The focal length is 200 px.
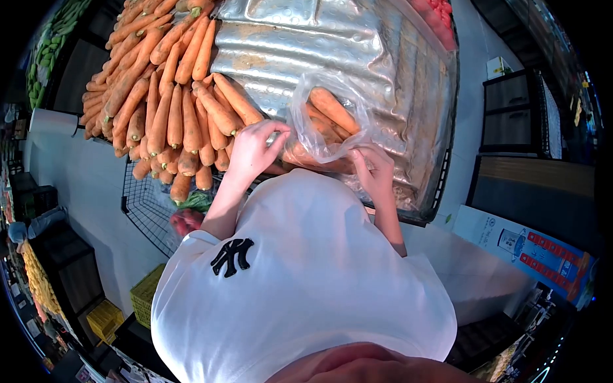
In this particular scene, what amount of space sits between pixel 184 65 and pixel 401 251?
724mm

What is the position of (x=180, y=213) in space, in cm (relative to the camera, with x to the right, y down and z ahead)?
(-68.3, 11.9, 94.6)

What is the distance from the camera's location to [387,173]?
0.347 meters

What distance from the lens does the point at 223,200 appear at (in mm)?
356

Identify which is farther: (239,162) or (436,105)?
(436,105)

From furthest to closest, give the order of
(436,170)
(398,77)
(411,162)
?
(436,170) > (411,162) > (398,77)

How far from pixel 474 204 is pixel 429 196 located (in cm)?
159.2

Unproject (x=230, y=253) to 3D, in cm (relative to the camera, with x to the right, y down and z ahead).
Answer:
(-9.2, 7.6, 22.6)

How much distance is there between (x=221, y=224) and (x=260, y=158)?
0.495ft

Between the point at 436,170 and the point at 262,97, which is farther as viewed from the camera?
the point at 436,170

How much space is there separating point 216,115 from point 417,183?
647mm

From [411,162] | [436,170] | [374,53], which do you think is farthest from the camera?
[436,170]

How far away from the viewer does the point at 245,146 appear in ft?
1.075

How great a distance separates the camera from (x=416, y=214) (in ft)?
2.228

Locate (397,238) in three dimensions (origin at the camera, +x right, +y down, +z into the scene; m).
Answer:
(0.208, 0.106, 0.422)

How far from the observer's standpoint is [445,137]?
24.11 inches

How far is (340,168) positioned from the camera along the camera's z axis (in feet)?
1.755

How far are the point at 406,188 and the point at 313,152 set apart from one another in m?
0.439

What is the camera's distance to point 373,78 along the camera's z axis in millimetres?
436

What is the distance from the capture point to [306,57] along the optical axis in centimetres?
41.7

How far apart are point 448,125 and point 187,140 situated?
2.846 feet

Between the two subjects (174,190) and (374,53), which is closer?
(374,53)

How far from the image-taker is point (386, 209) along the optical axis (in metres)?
0.380
